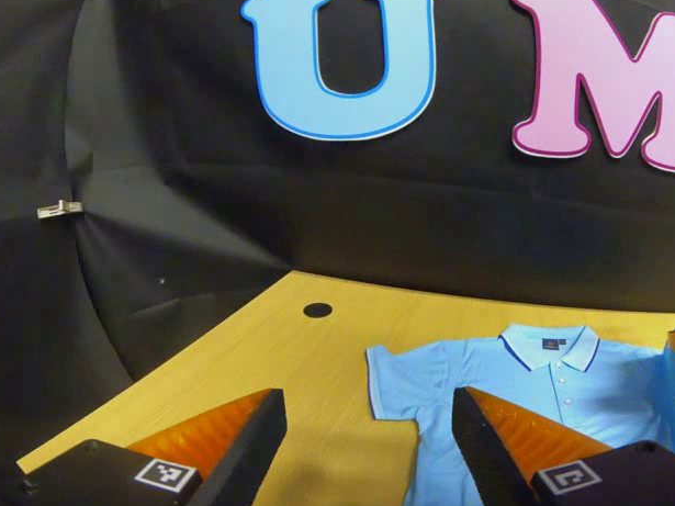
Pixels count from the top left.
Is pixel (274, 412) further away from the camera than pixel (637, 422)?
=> no
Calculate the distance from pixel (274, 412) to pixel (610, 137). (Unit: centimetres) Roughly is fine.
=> 52 cm
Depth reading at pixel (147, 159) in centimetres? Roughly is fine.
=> 65 cm
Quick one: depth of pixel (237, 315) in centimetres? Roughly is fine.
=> 61 cm
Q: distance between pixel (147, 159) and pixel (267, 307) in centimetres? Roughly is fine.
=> 43 cm
